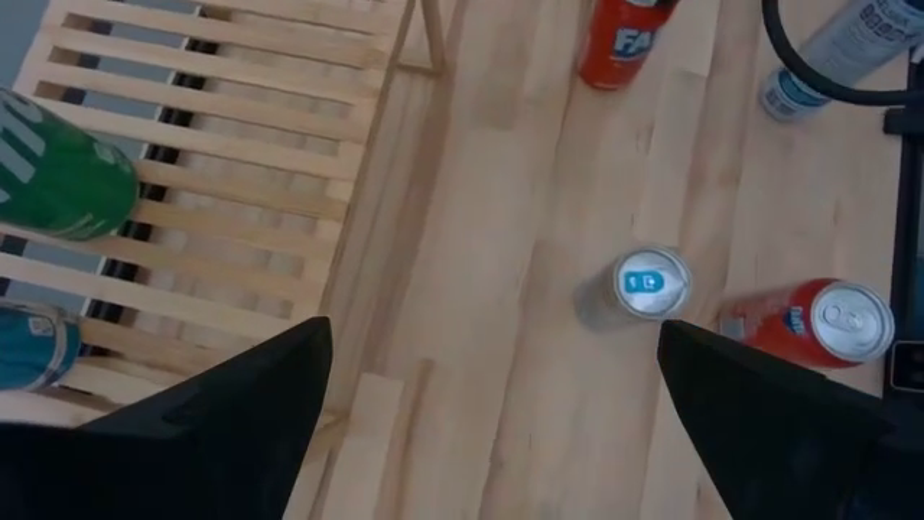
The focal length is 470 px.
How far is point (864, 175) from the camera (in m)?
0.463
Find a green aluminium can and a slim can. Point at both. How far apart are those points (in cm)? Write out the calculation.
Green aluminium can: pixel (68, 179), depth ≈ 24.5 cm
Slim can: pixel (819, 322), depth ≈ 32.0 cm
Gap in the image plane ≈ 46.3 cm
Depth gap = 32.0 - 24.5 = 7.5 cm
Total distance = √(gap in the image plane² + depth gap²) = √(46.3² + 7.5²) = 46.9 cm
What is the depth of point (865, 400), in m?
0.069
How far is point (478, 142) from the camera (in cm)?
48.1
